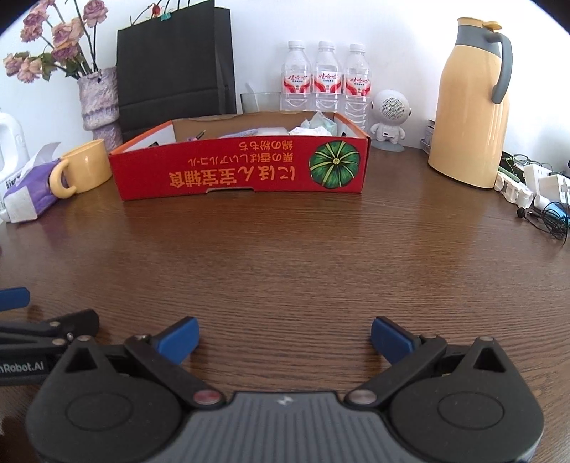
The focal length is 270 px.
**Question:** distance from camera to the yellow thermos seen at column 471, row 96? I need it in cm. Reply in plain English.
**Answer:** The distance from the camera to the yellow thermos seen at column 471, row 96 is 29 cm.

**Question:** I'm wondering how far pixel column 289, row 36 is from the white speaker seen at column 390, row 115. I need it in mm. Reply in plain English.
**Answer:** Measured in 3D, the distance from the white speaker seen at column 390, row 115 to pixel column 289, row 36 is 285 mm.

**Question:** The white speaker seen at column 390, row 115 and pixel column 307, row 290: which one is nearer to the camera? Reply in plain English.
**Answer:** Of the white speaker seen at column 390, row 115 and pixel column 307, row 290, the camera is closer to pixel column 307, row 290.

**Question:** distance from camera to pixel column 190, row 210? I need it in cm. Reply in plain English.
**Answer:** Measured from the camera, pixel column 190, row 210 is 29 cm away.

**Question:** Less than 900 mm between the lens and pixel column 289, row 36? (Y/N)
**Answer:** Y

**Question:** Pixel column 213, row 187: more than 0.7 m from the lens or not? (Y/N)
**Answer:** N

